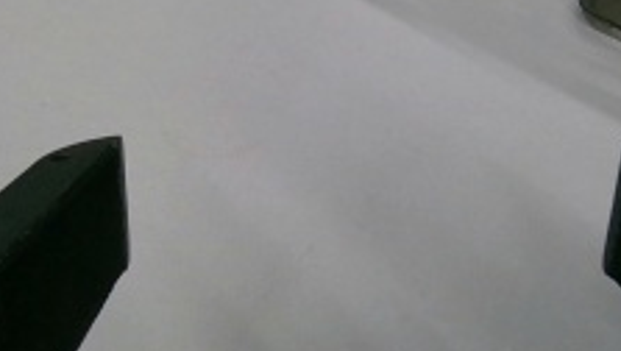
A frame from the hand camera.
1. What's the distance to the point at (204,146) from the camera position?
About 6.9in.
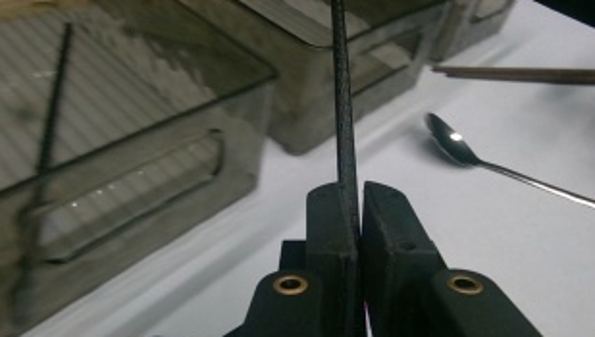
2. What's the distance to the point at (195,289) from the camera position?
About 7.7in.
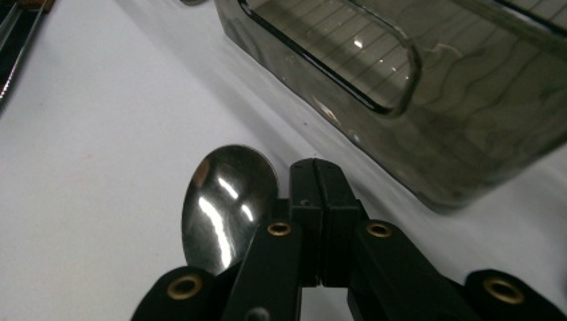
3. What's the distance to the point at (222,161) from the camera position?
About 3.5in.
